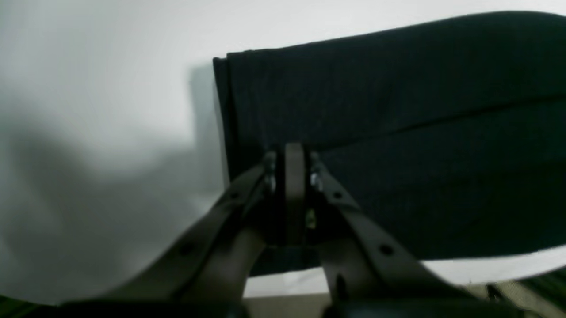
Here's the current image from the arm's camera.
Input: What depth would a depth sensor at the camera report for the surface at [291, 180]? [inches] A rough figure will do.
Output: 4 in
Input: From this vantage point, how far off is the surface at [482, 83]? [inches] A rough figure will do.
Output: 7 in
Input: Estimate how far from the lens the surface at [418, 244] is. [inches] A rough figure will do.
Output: 7 in
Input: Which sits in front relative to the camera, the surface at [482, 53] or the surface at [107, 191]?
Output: the surface at [482, 53]
